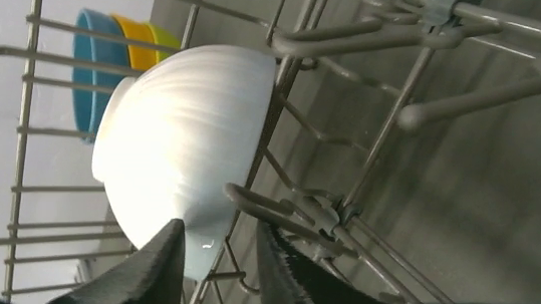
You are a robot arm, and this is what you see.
How far to the left or right of where the gripper is pointing is the blue bowl seen at x=113, y=54? Round it. Answer in a sentence. The sideways correction needed to align the end effector with the blue bowl seen at x=113, y=54 is 4 inches left.
The blue bowl seen at x=113, y=54 — how far ahead of the fingertips along the approach axis? Round it. Answer in a sentence. Along where the gripper points, the separation between its tips and the blue bowl seen at x=113, y=54 is 8 inches.
How much farther forward along the approach axis is the white bowl seen at x=181, y=129 than the fingertips? Round it. Answer in a sentence. Ignoring sideways offset, the white bowl seen at x=181, y=129 is ahead of the fingertips along the gripper's pointing direction by 1 inch.
gripper to the white bowl seen at x=181, y=129: go left or go right? Answer in a sentence. Relative to the end effector, the white bowl seen at x=181, y=129 falls on the left.
